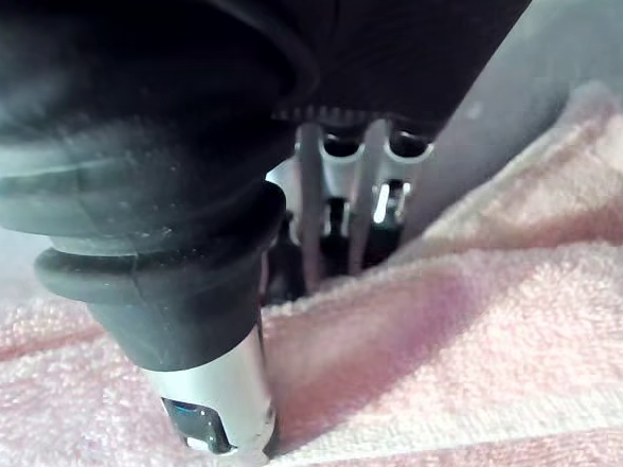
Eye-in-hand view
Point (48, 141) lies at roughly 0.04 meters from the camera.
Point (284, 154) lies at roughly 0.06 meters from the camera.
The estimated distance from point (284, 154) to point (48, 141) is 0.03 meters.
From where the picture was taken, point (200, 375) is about 0.07 meters away.
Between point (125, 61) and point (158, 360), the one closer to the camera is point (125, 61).
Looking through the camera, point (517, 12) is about 0.05 meters away.
